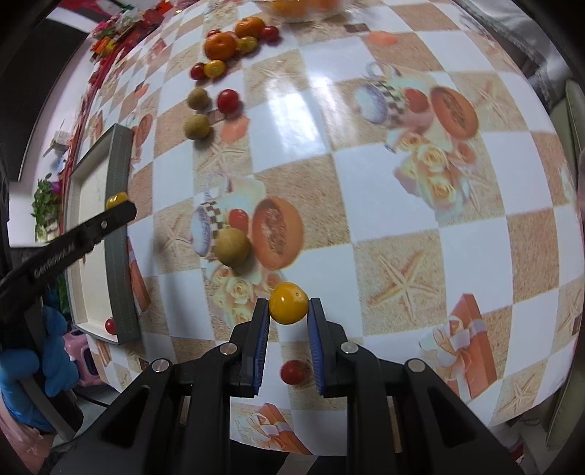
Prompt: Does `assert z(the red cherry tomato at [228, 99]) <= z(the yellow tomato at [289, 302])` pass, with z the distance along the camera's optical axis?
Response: No

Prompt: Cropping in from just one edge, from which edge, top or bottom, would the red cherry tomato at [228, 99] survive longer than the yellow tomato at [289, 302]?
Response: Bottom

